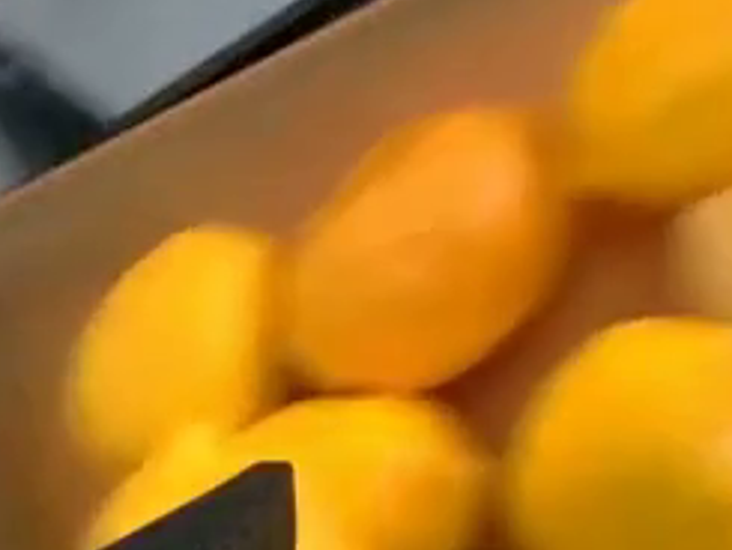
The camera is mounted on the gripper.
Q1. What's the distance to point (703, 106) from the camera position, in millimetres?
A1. Estimated at 200 millimetres.

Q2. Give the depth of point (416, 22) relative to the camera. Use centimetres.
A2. It's 22 centimetres away.

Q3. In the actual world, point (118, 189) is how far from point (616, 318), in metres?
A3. Straight line: 0.13 metres.

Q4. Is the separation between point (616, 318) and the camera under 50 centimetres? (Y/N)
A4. Y.

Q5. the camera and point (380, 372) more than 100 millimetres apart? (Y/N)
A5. Y.

